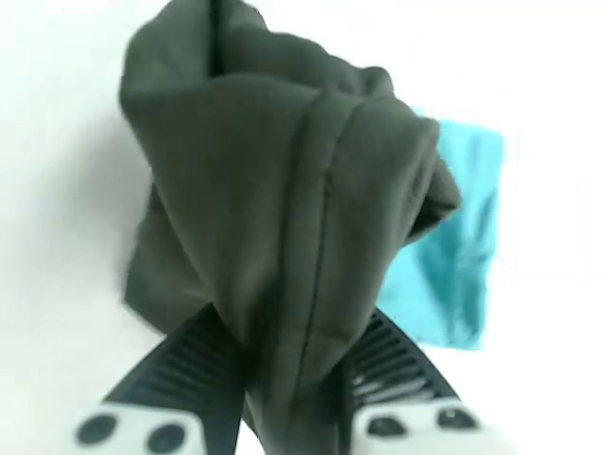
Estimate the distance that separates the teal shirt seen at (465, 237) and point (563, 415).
135mm
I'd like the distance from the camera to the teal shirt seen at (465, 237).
234mm
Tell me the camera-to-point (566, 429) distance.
263mm
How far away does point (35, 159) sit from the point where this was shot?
224mm
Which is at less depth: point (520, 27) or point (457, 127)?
point (457, 127)
